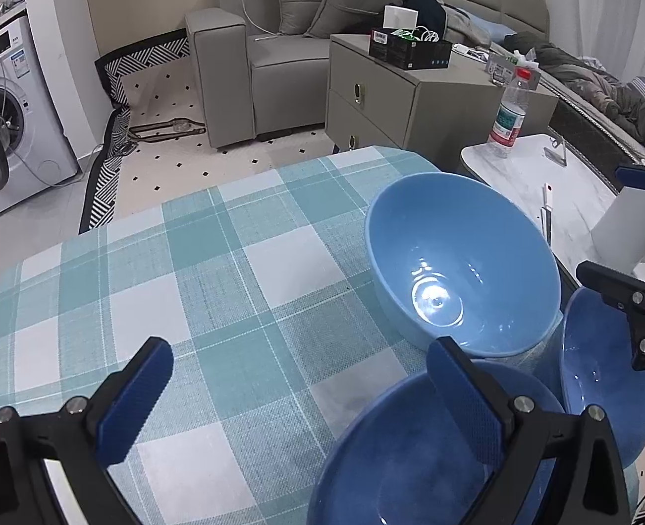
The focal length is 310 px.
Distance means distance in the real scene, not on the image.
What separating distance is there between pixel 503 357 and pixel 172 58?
73.31 inches

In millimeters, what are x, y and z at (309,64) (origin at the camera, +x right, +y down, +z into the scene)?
(-35, -724, 944)

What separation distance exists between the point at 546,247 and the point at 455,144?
0.589 meters

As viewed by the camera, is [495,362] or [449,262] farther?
[449,262]

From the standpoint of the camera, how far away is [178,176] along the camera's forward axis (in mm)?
1031

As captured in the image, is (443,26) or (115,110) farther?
(115,110)

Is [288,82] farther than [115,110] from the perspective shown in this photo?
No

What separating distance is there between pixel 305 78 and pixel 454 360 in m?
1.152

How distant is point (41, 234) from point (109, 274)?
1.081m

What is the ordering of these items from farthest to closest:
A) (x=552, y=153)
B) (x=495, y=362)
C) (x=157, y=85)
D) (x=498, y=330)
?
(x=157, y=85) > (x=552, y=153) > (x=498, y=330) > (x=495, y=362)

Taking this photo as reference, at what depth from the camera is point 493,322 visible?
23.6 centimetres

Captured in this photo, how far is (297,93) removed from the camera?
1.034 meters

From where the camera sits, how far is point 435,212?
10.33 inches

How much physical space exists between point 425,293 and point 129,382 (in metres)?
0.248

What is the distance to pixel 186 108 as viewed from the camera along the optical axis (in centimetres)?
137.0

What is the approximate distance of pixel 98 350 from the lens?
0.217 m

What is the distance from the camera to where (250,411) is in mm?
207

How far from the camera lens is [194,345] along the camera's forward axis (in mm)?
234

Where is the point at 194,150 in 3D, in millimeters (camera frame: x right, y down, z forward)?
(-534, -469, 1134)

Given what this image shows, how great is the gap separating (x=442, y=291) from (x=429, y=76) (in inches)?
20.23

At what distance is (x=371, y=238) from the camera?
204mm

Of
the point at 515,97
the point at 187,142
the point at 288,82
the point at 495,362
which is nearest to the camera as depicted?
the point at 495,362

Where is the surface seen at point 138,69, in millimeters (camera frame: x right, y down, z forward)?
(-1000, -1068, 1199)
